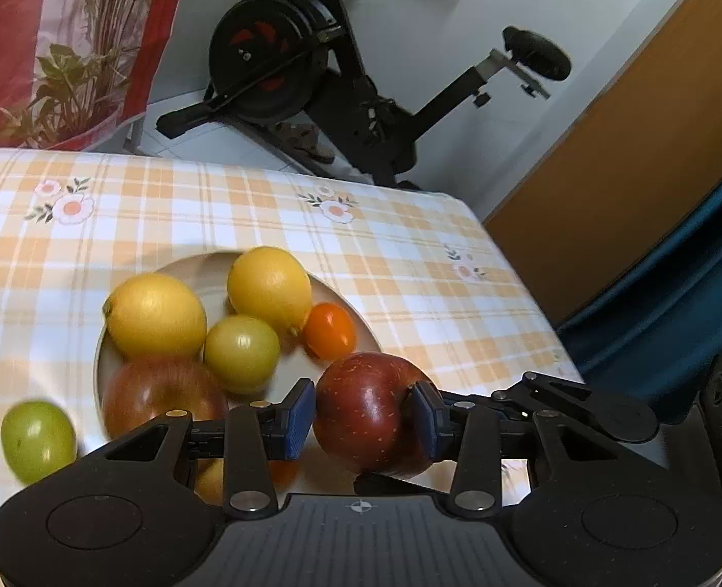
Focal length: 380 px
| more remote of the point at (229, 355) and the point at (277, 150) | The point at (277, 150) |
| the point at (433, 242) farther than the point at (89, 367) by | 10.6 inches |
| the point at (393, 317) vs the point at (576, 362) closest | The point at (393, 317) |
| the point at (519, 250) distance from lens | 31.7 inches |
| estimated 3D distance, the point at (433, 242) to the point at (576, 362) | 23.9 inches |
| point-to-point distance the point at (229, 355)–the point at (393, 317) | 6.9 inches |
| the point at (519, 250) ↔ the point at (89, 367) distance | 32.3 inches |
